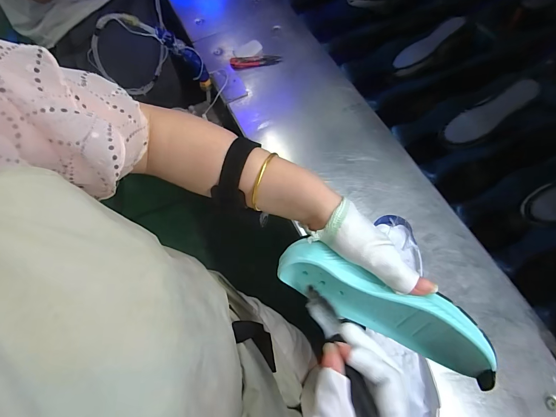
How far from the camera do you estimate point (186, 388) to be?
219 millimetres

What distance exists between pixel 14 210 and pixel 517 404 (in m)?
0.547

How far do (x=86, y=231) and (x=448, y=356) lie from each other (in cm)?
31.2

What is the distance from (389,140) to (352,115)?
0.083 metres

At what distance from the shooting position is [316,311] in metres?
0.287

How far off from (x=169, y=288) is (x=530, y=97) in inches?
26.53

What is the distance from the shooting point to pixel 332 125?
22.60 inches

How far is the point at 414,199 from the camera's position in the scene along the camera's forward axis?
1.646 feet

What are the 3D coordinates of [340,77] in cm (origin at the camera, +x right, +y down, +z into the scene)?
(12.2, -25.7, 61.3)

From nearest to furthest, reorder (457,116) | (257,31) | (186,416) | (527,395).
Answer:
(186,416), (527,395), (457,116), (257,31)

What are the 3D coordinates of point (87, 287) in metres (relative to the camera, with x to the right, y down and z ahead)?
(-0.106, 0.044, 0.175)

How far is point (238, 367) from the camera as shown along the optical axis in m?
0.312

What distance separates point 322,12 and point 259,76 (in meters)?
0.264

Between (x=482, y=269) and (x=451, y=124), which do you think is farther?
(x=451, y=124)

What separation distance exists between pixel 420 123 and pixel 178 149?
1.685 ft

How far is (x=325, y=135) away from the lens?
0.564 m

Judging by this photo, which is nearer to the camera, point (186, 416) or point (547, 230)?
point (186, 416)

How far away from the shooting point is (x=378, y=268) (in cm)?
26.8

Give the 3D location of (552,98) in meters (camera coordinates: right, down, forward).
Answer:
(0.570, -0.229, 0.650)

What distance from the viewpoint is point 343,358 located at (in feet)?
0.806

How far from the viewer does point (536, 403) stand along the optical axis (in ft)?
1.273

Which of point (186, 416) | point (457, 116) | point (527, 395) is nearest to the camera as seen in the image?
point (186, 416)

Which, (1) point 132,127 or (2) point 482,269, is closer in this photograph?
(1) point 132,127
